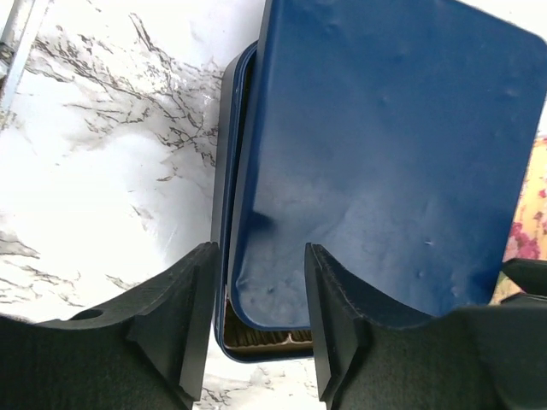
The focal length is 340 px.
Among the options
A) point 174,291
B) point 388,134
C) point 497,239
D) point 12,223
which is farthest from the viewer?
point 497,239

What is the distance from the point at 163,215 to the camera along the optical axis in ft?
0.73

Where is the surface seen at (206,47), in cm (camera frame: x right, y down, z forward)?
(-4.2, -9.8, 20.1)

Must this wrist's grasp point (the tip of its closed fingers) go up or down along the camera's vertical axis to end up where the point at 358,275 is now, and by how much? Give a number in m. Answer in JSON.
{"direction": "down", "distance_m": 0.019}

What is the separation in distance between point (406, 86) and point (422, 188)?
0.06 metres

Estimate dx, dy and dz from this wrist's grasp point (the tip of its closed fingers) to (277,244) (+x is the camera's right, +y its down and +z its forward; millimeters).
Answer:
(7, 0, 24)

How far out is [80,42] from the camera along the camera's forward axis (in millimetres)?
183

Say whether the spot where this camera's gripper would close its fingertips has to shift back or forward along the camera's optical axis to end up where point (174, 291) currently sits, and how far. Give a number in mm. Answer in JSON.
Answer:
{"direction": "back", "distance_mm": 60}

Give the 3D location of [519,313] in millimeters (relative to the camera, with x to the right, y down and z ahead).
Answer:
(25, 11, 34)

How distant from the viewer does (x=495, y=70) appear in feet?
0.62

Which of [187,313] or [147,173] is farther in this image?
[147,173]

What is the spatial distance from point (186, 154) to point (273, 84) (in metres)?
0.09

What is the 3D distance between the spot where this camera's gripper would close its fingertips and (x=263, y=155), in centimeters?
4.6

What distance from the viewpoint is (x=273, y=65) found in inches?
6.03

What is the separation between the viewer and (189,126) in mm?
211

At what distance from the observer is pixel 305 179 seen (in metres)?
0.17

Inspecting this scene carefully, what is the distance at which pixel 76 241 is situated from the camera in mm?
211

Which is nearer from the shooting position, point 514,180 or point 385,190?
point 385,190

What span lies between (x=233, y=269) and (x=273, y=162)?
0.06 meters

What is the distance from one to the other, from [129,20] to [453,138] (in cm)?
19.5

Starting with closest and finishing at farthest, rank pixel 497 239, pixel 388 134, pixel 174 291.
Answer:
pixel 174 291
pixel 388 134
pixel 497 239

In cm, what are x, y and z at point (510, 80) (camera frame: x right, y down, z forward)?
(13.6, -7.4, 19.2)

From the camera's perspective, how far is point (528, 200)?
1.000 ft

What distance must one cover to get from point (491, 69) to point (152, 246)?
23.2 centimetres

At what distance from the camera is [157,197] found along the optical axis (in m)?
0.22

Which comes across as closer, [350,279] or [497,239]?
[350,279]

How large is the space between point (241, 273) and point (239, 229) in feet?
0.08
